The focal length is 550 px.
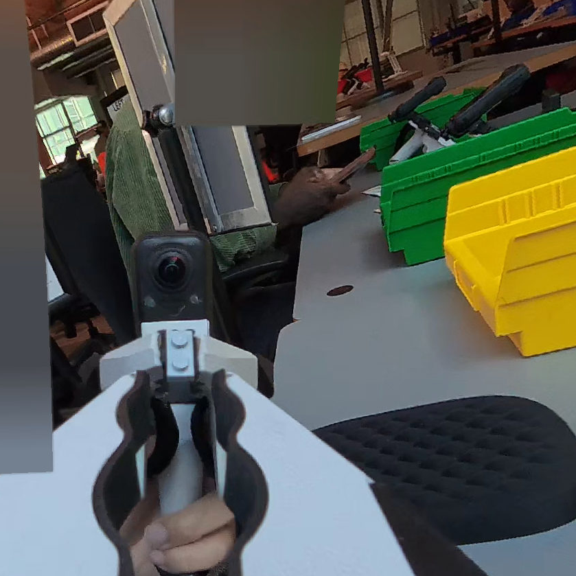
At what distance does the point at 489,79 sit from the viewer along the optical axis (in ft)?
5.905

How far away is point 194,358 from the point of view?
16.1 centimetres

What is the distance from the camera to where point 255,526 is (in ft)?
0.295

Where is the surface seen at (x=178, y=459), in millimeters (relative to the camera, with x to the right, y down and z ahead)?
(-50, 78, 239)

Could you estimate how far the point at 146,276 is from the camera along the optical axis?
310mm

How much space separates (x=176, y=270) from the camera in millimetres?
314

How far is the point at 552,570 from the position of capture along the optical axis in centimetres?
27.0

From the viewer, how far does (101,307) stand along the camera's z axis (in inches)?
55.74

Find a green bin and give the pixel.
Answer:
[494,163]

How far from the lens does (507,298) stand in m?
0.449
